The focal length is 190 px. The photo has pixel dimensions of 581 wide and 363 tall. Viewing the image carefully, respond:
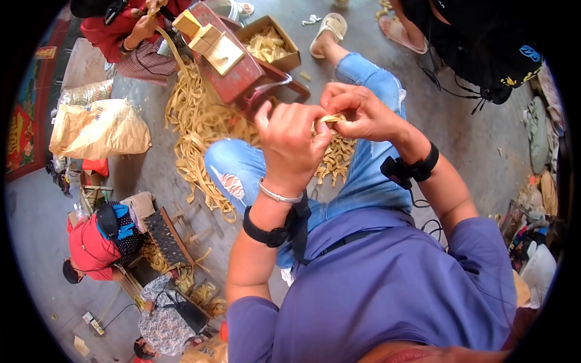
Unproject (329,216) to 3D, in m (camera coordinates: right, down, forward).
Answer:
(0.088, 0.082, 0.381)

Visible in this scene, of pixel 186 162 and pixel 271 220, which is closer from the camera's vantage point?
pixel 271 220

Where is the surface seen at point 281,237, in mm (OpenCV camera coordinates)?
(-10, 86, 259)

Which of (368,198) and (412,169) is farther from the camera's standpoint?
(368,198)

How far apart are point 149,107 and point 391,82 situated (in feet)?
4.75

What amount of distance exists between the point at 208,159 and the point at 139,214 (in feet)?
3.26

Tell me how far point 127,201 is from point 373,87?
1.47 meters

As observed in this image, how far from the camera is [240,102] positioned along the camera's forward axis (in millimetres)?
563

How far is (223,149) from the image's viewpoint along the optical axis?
382mm

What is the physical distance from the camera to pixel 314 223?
40.1cm

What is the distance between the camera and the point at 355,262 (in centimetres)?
21.7

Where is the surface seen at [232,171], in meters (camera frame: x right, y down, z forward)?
(-0.117, -0.014, 0.381)

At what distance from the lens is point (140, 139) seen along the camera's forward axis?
0.96m

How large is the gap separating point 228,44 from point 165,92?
2.949 ft

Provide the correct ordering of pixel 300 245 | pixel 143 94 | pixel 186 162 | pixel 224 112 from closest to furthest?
pixel 300 245, pixel 224 112, pixel 186 162, pixel 143 94

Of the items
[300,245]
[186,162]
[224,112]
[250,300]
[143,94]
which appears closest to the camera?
[250,300]

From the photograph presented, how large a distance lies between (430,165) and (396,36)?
78.0 centimetres

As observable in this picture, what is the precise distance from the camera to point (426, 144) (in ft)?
0.71

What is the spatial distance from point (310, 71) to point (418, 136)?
661 millimetres

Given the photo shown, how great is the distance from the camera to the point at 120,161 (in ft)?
4.00

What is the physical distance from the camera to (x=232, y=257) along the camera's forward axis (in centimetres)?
27.7

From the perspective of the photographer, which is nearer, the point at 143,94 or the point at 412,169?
the point at 412,169

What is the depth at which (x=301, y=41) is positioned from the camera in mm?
707
